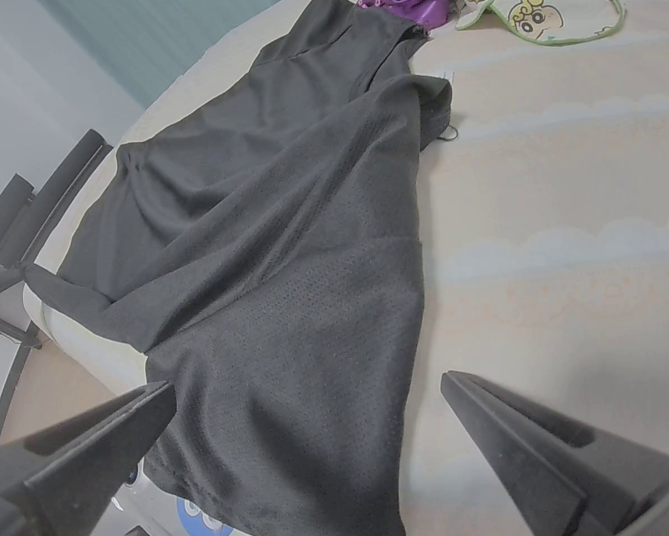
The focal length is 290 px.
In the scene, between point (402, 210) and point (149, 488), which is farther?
point (149, 488)

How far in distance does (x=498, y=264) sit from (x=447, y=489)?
77 millimetres

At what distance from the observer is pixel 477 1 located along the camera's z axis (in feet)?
0.520

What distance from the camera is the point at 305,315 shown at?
0.110 metres

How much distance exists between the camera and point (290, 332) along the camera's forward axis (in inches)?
4.32

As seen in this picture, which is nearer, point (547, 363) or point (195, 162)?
point (547, 363)

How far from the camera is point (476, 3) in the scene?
0.163 meters

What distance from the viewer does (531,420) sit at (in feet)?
0.204

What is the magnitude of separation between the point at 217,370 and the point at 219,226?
3.52 inches

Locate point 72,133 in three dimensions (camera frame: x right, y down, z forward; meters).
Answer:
(-1.921, -0.967, 1.488)

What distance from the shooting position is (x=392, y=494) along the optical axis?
8.2 centimetres

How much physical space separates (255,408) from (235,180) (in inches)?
6.21

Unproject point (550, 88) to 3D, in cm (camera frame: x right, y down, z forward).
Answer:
(12.6, -9.7, 12.7)

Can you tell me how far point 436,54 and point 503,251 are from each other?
0.180 m

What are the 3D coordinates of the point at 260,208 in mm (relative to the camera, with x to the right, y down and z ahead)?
(-42, -34, 162)

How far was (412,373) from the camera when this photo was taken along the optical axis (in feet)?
0.316

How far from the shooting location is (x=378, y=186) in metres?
0.118

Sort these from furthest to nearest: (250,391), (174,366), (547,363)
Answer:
(174,366) → (250,391) → (547,363)

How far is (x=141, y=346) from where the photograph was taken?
6.03 inches

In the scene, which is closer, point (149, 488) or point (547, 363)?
point (547, 363)

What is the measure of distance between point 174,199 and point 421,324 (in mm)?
237

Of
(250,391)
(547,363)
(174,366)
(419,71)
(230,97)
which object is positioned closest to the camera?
(547,363)

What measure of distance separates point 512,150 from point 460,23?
0.166m
